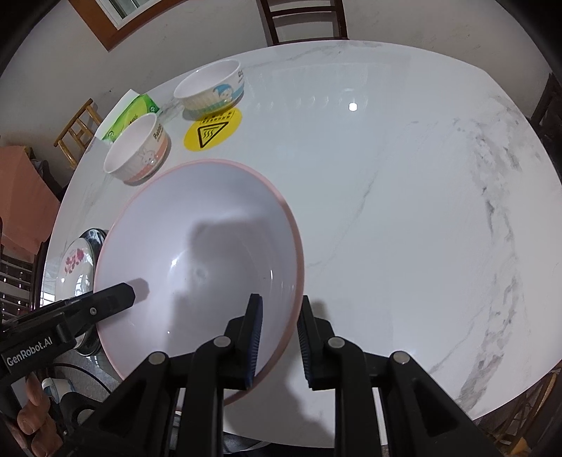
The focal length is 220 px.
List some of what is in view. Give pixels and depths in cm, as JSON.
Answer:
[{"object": "pink-banded rabbit bowl", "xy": [139, 154], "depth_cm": 22.3}, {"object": "blue-banded bowl", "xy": [212, 89], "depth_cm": 22.8}, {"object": "yellow hot-surface sticker", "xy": [213, 129], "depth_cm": 27.8}, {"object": "green tissue pack", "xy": [129, 116], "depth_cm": 31.2}, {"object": "big pink-rimmed bowl", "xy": [200, 253], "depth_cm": 18.8}, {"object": "marble table", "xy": [403, 196], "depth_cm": 18.2}]

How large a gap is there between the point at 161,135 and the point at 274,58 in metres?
0.301

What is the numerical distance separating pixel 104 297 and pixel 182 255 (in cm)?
8.6

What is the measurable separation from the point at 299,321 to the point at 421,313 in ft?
0.407

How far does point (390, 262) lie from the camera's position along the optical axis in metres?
0.167

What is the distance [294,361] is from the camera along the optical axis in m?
0.160

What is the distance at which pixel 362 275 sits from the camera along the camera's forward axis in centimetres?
17.0

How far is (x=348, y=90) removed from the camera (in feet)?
0.814

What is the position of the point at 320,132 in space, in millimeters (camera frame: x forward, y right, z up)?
(229, 51, 133)

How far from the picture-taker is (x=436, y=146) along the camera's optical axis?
190mm

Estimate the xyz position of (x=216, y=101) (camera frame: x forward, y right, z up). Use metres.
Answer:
(0.250, -0.087, 0.203)

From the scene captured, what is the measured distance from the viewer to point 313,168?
214mm

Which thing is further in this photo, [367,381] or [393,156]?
[393,156]

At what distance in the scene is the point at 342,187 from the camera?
200 millimetres

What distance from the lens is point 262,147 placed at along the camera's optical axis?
241mm

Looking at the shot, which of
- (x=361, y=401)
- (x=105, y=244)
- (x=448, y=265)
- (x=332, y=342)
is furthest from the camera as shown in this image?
(x=448, y=265)

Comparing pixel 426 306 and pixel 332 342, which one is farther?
pixel 426 306

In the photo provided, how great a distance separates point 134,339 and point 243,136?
0.259 meters
